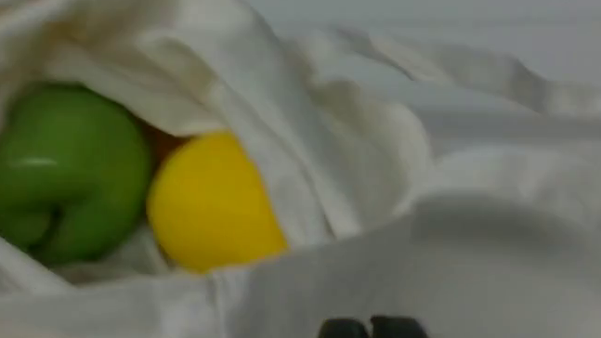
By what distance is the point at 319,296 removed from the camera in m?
0.283

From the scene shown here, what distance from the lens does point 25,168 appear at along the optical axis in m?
0.343

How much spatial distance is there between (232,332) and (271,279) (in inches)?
0.80

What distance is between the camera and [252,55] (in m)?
0.316

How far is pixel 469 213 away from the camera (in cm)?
42.5

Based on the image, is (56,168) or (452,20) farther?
(452,20)

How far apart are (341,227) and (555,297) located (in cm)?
12.6

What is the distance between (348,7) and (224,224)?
31.6 cm

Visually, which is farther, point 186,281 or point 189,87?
point 189,87

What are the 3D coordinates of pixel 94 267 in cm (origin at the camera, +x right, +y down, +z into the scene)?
(-9.2, 4.4, 37.9)

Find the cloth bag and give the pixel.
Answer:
[250,258]

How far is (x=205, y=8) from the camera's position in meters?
0.329

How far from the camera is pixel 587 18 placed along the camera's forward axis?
0.610 metres

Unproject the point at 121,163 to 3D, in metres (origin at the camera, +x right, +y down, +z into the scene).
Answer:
(-0.077, -0.002, 0.362)

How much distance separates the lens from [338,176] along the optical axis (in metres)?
0.312

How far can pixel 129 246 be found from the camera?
1.274 ft

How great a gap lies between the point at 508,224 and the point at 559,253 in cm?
3.0

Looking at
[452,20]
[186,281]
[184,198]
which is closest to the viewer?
[186,281]
